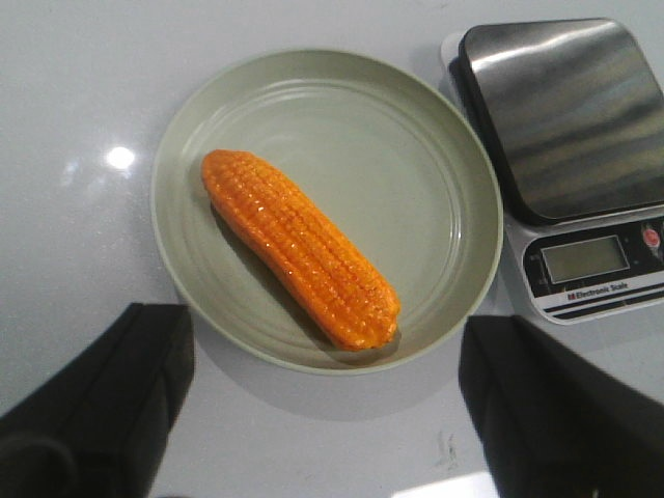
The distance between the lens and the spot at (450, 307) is 11.2 in.
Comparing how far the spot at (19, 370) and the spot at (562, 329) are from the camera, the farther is the spot at (562, 329).
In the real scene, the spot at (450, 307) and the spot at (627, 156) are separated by 6.1 in, point to point.
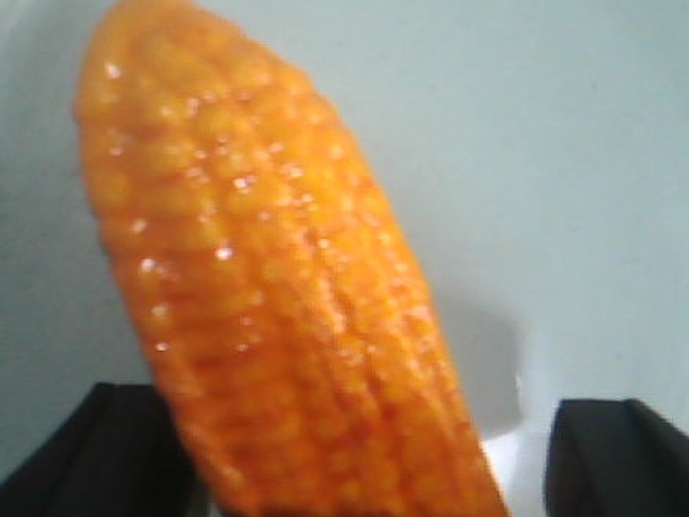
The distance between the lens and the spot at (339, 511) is 3.8 in.
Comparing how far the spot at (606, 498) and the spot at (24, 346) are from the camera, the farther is the spot at (24, 346).
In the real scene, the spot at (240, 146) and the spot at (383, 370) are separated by 1.3 in, point to point.
